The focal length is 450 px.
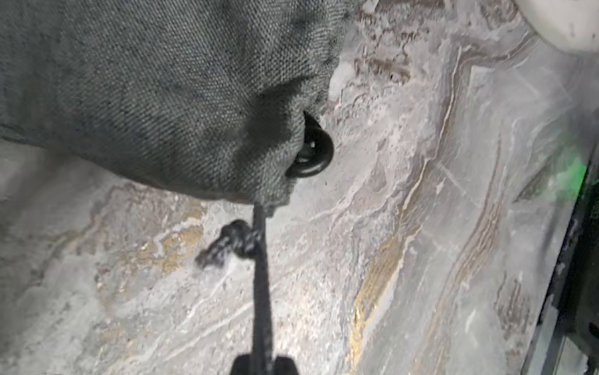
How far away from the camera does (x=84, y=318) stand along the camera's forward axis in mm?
180

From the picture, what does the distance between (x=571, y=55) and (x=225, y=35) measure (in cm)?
31.8

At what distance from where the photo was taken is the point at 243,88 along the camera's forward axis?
0.14 m

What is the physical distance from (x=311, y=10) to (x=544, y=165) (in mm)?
236

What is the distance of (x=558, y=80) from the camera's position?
13.40 inches

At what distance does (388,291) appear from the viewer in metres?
0.24

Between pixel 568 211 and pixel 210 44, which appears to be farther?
pixel 568 211

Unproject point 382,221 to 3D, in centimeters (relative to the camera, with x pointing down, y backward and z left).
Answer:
(1.5, -25.0, -4.4)

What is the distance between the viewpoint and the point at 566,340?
0.29 metres

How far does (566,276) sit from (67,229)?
0.29 m

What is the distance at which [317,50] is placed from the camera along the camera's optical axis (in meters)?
0.15

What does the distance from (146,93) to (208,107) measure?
0.85 inches

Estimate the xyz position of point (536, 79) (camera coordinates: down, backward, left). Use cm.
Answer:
(-7.5, -32.9, -17.0)

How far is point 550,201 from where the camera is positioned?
31.2 cm

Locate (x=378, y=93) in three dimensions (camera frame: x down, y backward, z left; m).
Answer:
(-0.054, -0.264, -0.046)

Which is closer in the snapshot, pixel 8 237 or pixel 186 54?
pixel 186 54

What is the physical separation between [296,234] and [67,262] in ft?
0.34

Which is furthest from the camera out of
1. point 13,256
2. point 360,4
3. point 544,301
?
point 544,301

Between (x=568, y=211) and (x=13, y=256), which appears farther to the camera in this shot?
(x=568, y=211)

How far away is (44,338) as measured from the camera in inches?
6.81

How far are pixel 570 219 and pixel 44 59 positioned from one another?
326 mm

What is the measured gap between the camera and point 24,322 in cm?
17.1

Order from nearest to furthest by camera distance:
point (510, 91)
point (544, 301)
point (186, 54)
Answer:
point (186, 54)
point (544, 301)
point (510, 91)
